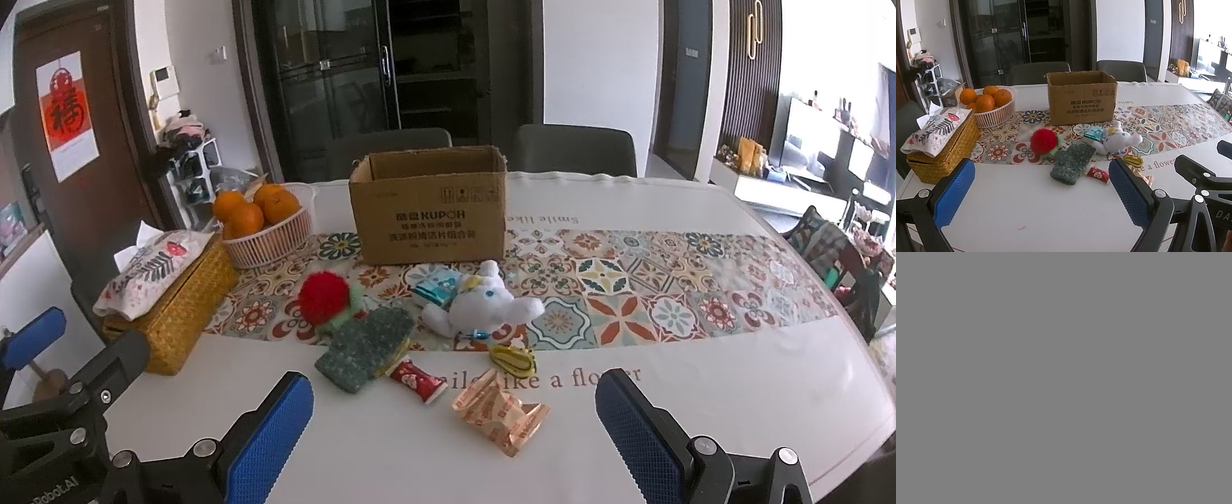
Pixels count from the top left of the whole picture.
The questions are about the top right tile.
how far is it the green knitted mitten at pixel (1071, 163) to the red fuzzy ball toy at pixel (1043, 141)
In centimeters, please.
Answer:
9.5
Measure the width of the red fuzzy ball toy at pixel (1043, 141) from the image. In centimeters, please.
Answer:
9.2
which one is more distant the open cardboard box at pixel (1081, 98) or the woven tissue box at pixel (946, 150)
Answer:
open cardboard box
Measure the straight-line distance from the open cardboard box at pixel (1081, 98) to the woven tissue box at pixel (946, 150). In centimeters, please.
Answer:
44.2
